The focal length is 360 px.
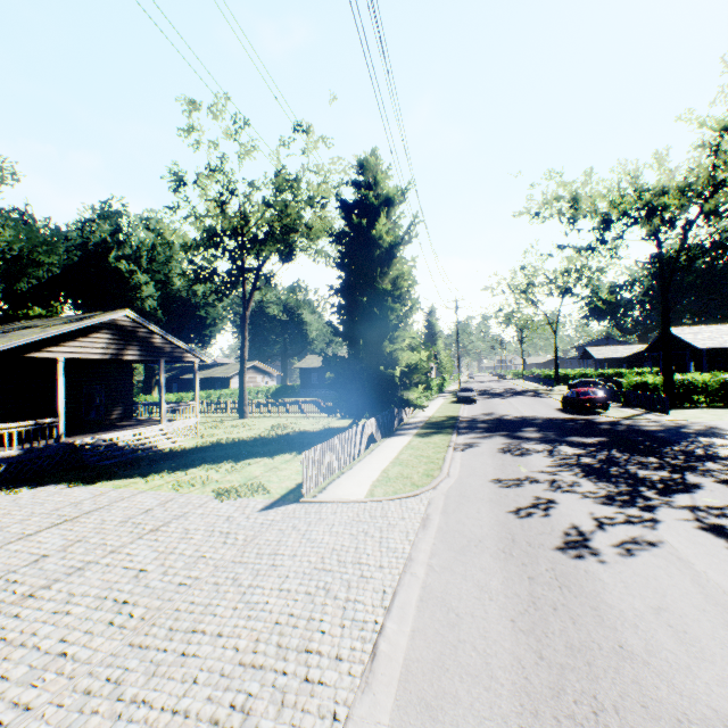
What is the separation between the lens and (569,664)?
4.15m

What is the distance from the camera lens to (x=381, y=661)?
427 cm

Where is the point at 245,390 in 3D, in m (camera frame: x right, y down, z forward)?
(-9.68, 2.18, 29.66)

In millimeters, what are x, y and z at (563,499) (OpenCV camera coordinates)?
(5064, 3448, 9234)

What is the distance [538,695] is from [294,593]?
11.2 ft

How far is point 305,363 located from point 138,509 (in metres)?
48.9

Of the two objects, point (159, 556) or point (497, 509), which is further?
point (497, 509)

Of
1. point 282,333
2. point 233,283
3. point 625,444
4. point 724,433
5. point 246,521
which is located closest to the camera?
point 246,521

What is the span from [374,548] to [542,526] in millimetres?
3678

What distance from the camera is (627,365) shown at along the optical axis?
66500 mm

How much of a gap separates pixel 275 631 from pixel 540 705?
10.3ft

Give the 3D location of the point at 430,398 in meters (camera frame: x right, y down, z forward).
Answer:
(7.93, 4.13, 43.38)

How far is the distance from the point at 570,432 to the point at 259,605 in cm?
1762

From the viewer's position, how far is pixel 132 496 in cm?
1083

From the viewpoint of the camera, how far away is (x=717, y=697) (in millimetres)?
3689

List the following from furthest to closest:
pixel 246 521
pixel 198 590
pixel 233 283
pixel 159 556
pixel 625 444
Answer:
pixel 233 283 → pixel 625 444 → pixel 246 521 → pixel 159 556 → pixel 198 590

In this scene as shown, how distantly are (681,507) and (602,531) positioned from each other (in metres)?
2.78

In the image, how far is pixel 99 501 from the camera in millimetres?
10523

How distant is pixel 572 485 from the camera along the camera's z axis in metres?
10.4

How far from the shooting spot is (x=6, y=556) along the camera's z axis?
7.31m

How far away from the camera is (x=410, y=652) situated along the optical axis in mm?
4418

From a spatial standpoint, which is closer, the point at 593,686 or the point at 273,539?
the point at 593,686

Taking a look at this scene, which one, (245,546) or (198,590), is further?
(245,546)
